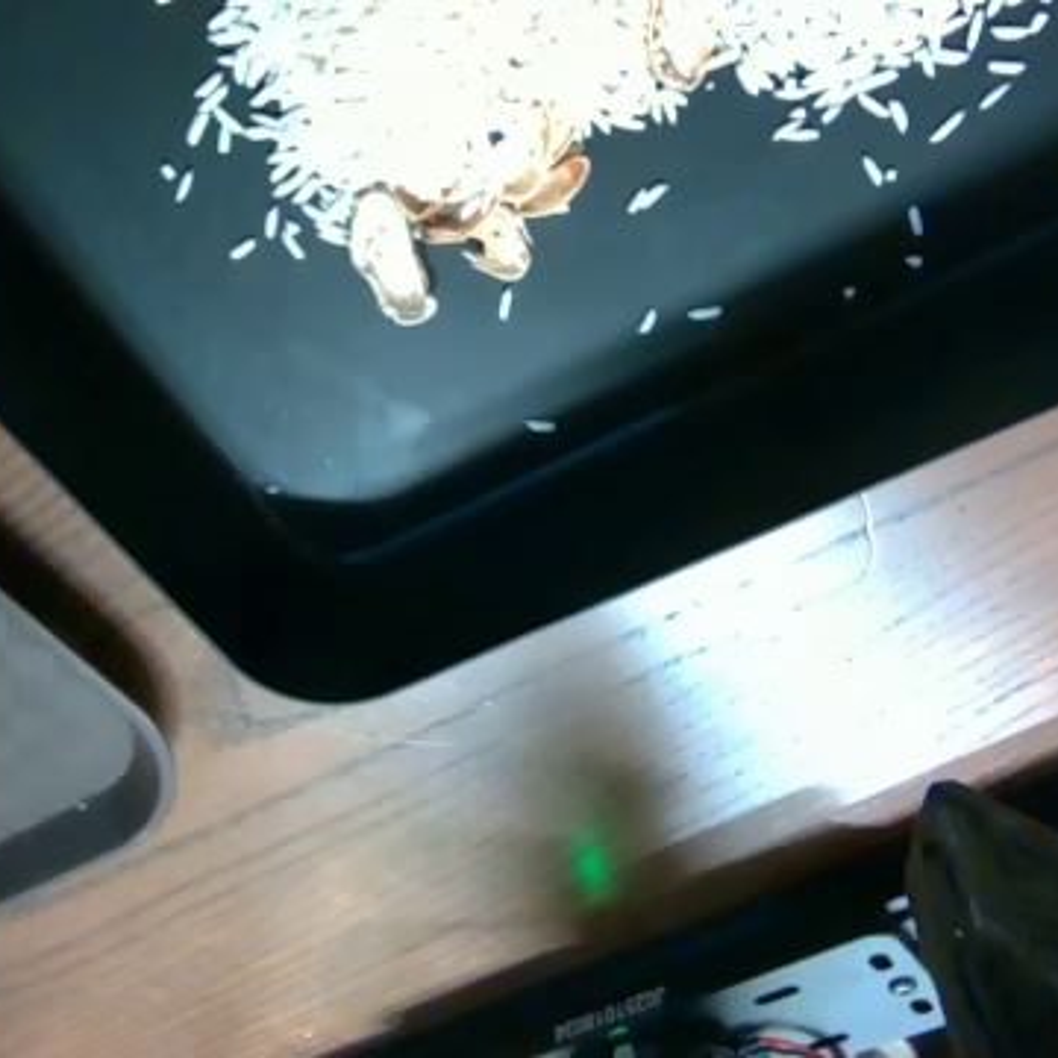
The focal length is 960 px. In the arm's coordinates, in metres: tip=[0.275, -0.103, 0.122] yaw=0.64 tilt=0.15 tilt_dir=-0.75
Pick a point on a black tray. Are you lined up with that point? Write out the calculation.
Black tray: pixel (289, 442)
Where the gripper would land: (407, 352)
Offset right in the picture: about -0.027 m
Offset up in the picture: about -0.022 m
Picture right, in the arm's axes = (cos(yaw), sin(yaw)) = (cos(0.64), sin(0.64)) = (0.802, 0.597)
Picture up, in the arm's axes = (-sin(yaw), cos(yaw)) = (-0.597, 0.802)
Move = offset right * picture right + offset up * picture up = -0.027 * (0.802, 0.597) + (-0.022) * (-0.597, 0.802) = (-0.009, -0.034) m
New position = tip + move = (0.275, -0.103) + (-0.009, -0.034) = (0.266, -0.137) m
Length of the move = sqrt((-0.009)^2 + (-0.034)^2) = 0.035 m
Lined up (within 0.02 m)? 0.035 >= 0.02, so no
